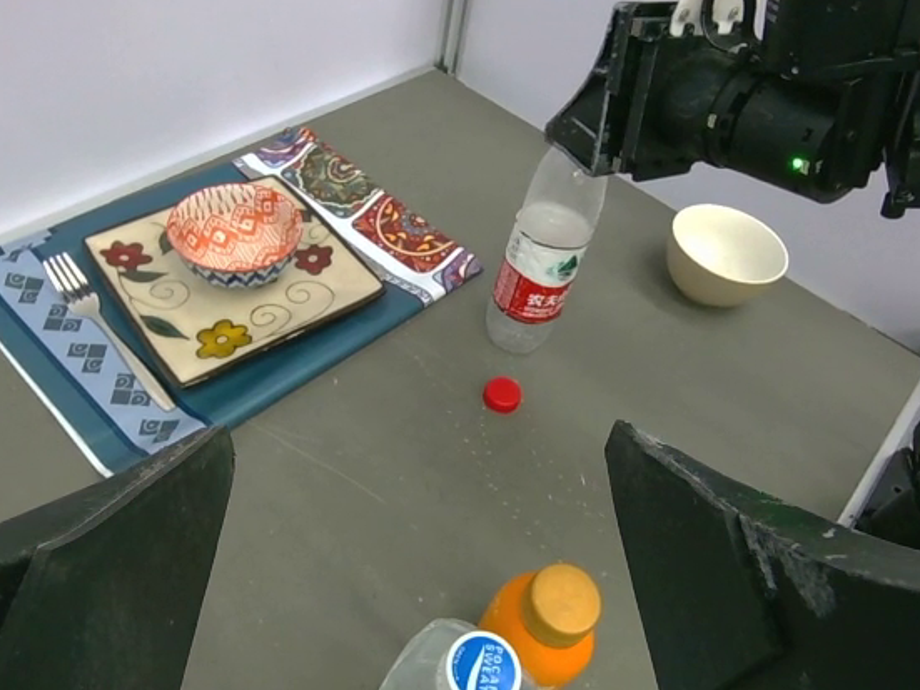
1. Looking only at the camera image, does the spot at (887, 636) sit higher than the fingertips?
no
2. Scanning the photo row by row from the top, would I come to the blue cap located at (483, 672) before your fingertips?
no
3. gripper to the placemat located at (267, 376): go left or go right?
left
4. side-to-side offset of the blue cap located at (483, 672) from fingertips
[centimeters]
right: 2.6 centimeters
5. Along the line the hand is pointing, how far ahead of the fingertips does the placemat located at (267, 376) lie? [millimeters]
approximately 258 millimeters
